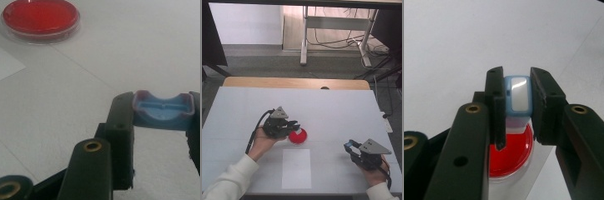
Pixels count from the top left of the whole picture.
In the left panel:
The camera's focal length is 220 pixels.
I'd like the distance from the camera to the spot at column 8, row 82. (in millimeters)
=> Approximately 203 millimeters.
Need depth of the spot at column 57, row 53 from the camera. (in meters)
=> It's 0.230 meters away.
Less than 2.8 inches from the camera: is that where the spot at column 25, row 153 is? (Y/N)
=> N.
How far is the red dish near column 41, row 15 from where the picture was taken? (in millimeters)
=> Close to 253 millimeters.
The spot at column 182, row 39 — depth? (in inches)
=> Estimated at 10.1 inches.
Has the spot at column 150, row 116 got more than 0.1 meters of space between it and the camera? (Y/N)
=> N.
